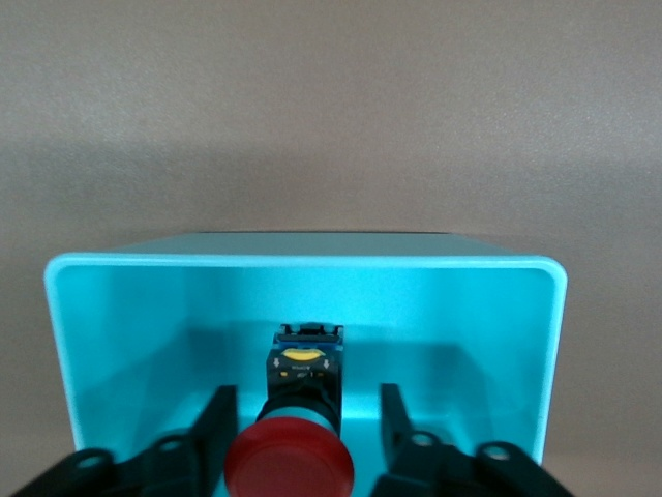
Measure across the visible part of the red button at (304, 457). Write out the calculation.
True span ≈ 3.5 cm
Edges: (227, 457), (350, 457)
Span in pixels = 350 − 227 = 123 px
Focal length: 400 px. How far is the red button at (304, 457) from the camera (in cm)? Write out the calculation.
Distance = focal length × true span ÷ span in pixels = 400 × 3.5 ÷ 123 = 11.4 cm
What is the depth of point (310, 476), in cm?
11.0
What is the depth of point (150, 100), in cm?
16.7
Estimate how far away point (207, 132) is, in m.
0.169
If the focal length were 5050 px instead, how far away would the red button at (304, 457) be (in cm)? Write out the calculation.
Distance = focal length × true span ÷ span in pixels = 5050 × 3.5 ÷ 123 = 143.7 cm
